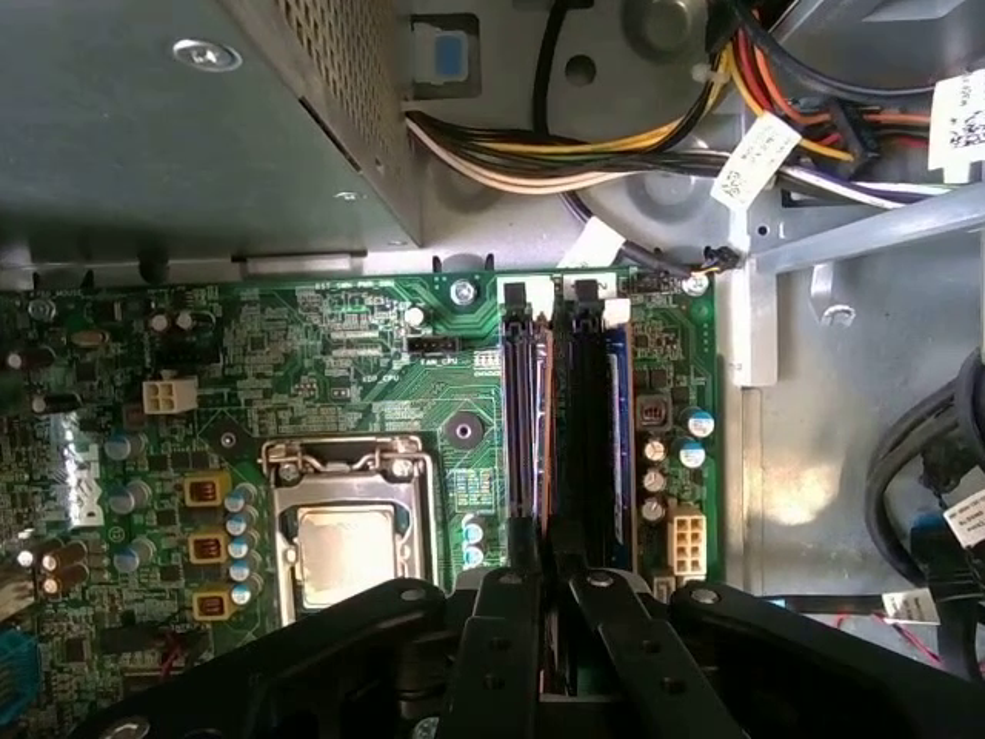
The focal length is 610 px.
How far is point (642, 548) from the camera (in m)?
0.19
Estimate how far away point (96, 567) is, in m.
0.20
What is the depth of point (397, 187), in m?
0.15
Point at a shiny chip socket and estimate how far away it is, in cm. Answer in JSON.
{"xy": [347, 531], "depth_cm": 19.0}
